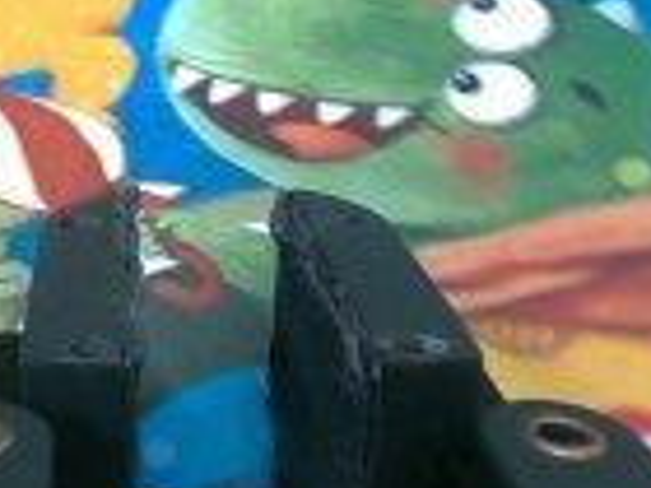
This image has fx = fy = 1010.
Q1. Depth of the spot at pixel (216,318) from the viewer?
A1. Approx. 10.3 centimetres

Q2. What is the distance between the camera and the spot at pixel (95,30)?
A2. Approx. 14.3 centimetres

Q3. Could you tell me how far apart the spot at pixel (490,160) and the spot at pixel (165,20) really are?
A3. Approx. 5.0 centimetres

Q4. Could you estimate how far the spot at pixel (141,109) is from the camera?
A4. Approx. 13.5 centimetres

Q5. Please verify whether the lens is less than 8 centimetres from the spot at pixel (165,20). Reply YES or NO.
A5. NO

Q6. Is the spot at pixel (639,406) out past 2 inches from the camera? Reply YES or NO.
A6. YES

